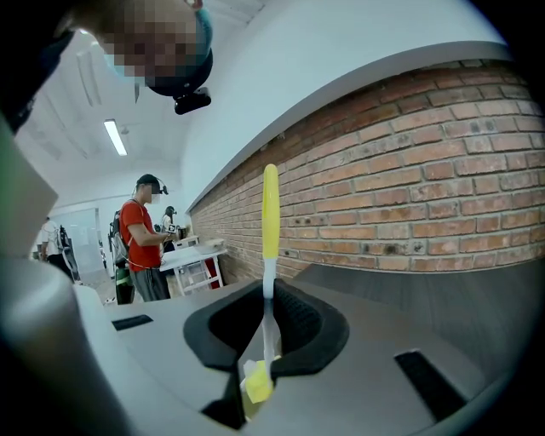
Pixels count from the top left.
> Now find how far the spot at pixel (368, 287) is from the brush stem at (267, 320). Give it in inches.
15.9 in.
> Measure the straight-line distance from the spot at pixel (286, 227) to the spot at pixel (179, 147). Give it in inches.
142.0 in.
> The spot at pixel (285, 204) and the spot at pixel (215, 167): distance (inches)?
29.4 in.
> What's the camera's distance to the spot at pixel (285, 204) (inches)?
26.8 in.
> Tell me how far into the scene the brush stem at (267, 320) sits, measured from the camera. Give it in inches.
3.6 in.
